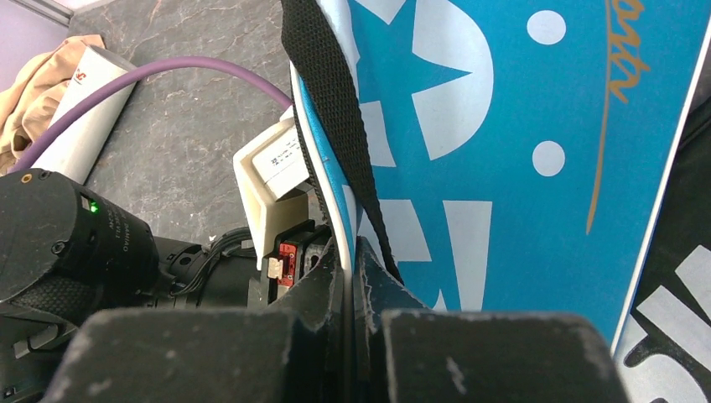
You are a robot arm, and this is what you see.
Relative to the camera, is the spot at pixel (391, 196) farther off than the spot at pixel (377, 305)?
yes
what is distance of the spot at pixel (438, 70) to the camera
7.5 in
If I'm looking through this camera, how far away is the spot at pixel (526, 51)?
7.8 in
The spot at pixel (249, 280) is how far from the camera?
7.3 in
